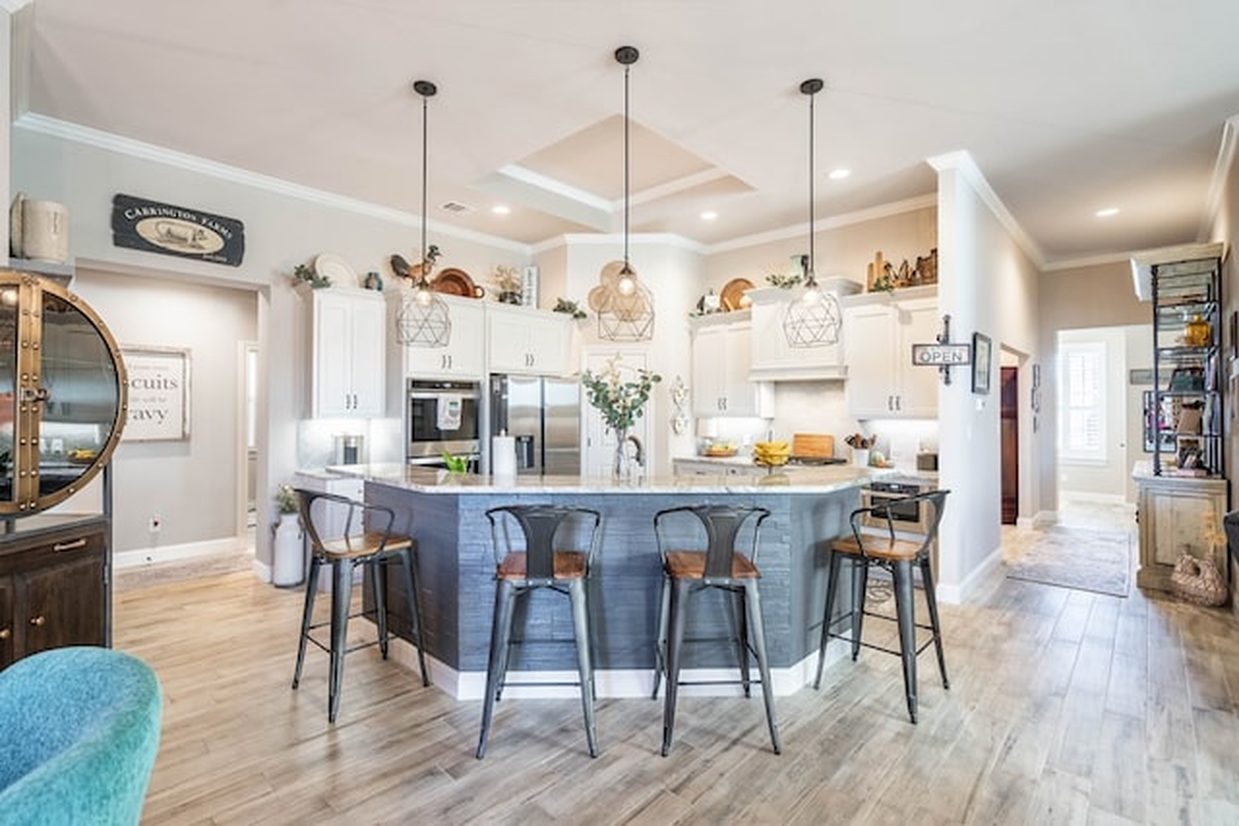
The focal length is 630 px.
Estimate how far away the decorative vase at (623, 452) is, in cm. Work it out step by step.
Opposite edges: (624, 430), (621, 480)
Real size ≈ 25.8 cm
Size in the image = √((624 - 621)² + (480 - 430)²) = 50 px
Distance from the camera = focal length · real size / size in the image = 630 · 25.8 / 50 = 325.1 cm
